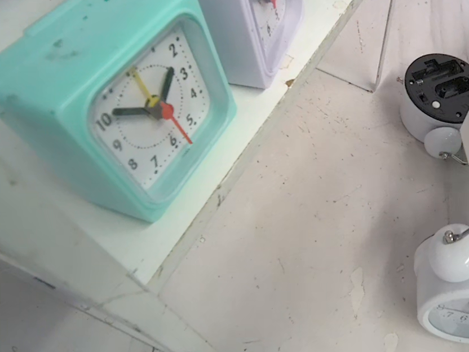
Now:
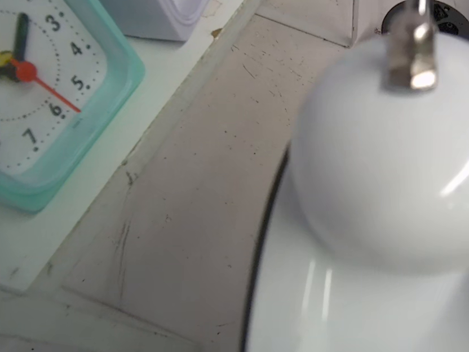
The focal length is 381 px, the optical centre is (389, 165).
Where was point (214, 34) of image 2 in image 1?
[288, 83]
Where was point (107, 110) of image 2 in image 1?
[207, 143]
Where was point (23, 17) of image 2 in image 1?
[170, 70]
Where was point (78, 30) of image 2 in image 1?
[197, 78]
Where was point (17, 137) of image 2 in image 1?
[147, 162]
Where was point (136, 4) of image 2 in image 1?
[237, 59]
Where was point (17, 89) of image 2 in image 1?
[154, 124]
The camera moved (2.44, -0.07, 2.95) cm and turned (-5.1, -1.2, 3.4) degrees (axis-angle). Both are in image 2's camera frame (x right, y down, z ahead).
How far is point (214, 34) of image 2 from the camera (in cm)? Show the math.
Match in image 1: (288, 83)
Lens distortion: small, but non-square pixels can throw off triangulation
Depth by eye ≈ 16.3 cm
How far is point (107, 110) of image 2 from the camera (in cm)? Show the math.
Match in image 1: (207, 143)
Lens distortion: small
With the camera's turn undone = (207, 143) rotated by (5.1, 1.2, -3.4) degrees = (213, 120)
Disparity in x = 213 − 107 = 106 px
Pixels from centre = 213 − 389 = -176 px
Depth = (focal length × move right − pixels from centre × move ahead) / disparity = (381 × 2.44 − (-176) × 2.95) / 106 = (929.64 − (-519.2)) / 106 = 1448.84 / 106 = 13.7 cm
